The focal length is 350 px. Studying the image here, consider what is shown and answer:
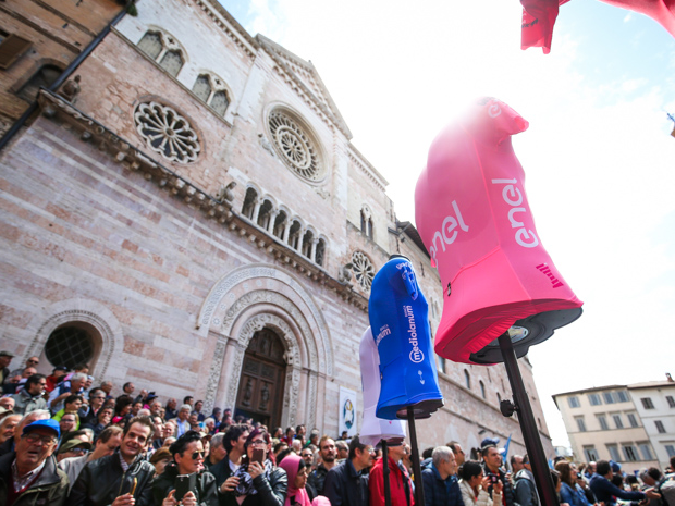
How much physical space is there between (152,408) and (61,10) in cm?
1220

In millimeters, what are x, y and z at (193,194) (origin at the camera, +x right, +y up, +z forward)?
(-3645, 1499, 8873)

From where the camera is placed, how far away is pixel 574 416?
1548 inches

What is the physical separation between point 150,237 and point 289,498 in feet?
21.0

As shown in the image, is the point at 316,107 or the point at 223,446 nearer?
the point at 223,446

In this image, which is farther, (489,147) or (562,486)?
(562,486)

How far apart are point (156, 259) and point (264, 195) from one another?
455 centimetres

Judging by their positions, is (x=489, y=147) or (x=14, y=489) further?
(x=14, y=489)

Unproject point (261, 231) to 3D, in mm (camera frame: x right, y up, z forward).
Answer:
(-2209, 649, 10283)

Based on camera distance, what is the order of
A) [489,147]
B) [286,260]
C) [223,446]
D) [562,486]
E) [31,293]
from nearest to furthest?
[489,147] → [223,446] → [562,486] → [31,293] → [286,260]

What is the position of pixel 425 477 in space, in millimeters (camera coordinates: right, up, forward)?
(927, -2353, 3686)

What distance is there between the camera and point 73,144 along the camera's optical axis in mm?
7301

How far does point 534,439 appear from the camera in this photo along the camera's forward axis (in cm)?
136

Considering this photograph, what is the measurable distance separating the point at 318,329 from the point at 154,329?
16.6 ft

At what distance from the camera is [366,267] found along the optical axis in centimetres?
1562

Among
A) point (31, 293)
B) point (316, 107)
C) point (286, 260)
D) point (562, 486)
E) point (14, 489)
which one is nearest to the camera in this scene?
point (14, 489)

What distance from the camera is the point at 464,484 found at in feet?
12.2

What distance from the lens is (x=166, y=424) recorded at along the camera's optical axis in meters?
5.32

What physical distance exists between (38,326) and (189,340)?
262cm

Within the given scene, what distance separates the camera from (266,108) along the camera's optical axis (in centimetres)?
1376

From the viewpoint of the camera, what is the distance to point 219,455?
3.76 meters

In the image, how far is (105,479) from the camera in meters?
2.91

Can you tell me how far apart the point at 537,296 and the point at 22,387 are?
6314mm
